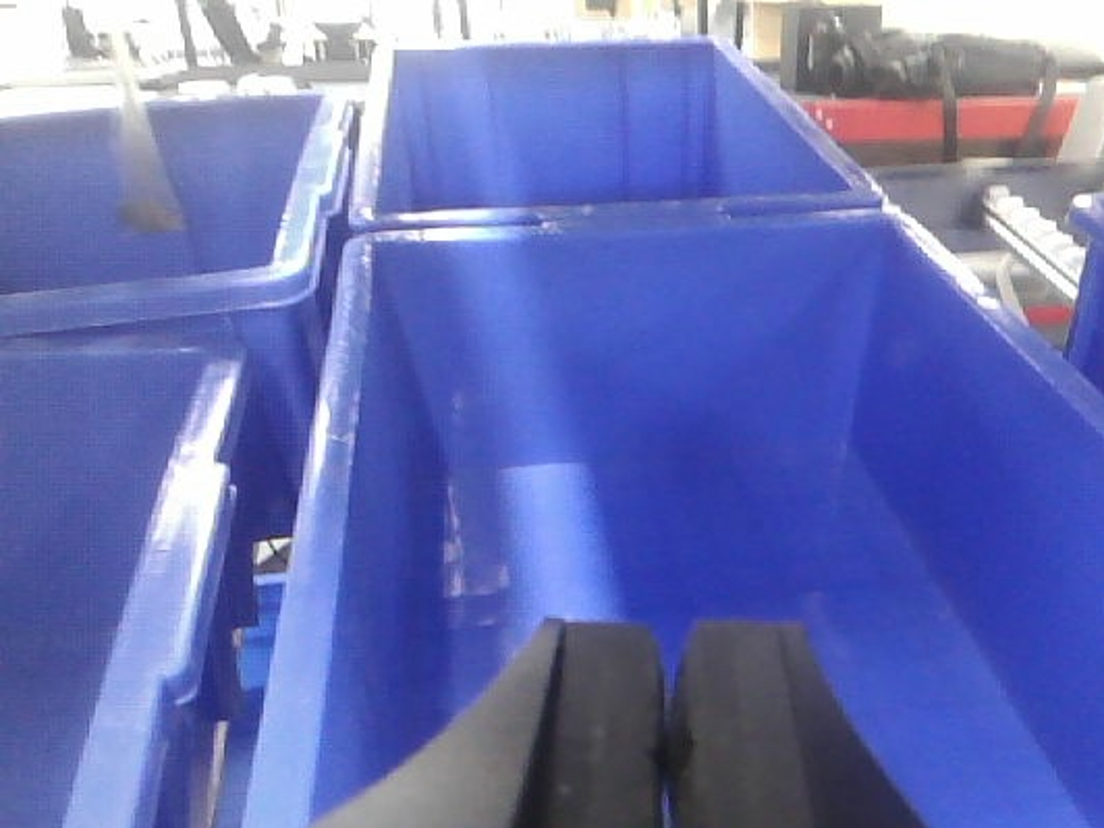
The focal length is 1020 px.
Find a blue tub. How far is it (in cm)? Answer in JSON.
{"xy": [482, 133], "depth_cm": 106.7}
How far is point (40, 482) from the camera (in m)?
0.515
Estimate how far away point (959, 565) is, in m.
0.584
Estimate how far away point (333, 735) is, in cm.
31.7
